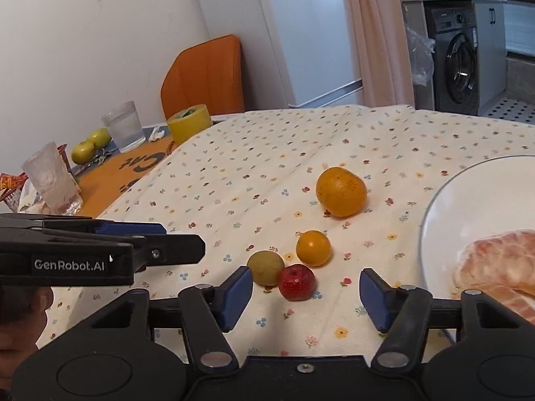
1. Is it accurate to tell a viewer of this photo that the small red fruit at (297,283) sits on the right side of the yellow tape roll?
Options: no | yes
yes
2. If a plate must go to the left of both the small red fruit at (297,283) and the yellow tape roll in the image, which one must it go beside, the small red fruit at (297,283) or the yellow tape roll?
Options: the yellow tape roll | the small red fruit
the yellow tape roll
